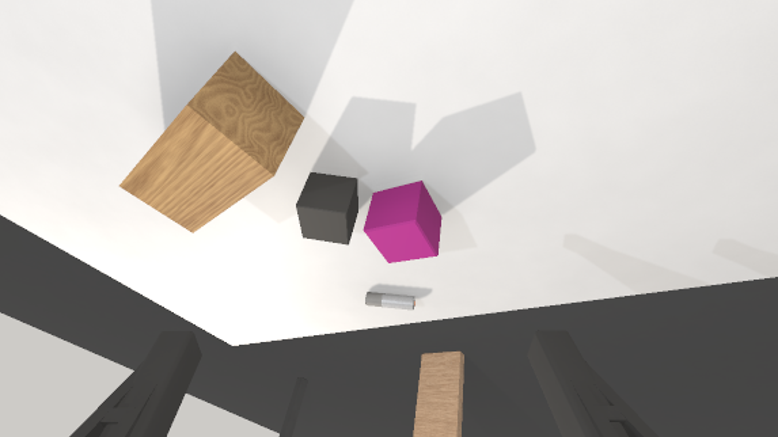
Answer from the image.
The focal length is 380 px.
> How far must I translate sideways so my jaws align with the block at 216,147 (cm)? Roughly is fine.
Left 8 centimeters
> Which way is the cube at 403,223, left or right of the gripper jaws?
Right
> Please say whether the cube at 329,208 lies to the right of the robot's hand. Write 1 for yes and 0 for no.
0
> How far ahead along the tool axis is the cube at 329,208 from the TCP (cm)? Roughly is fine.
16 centimeters
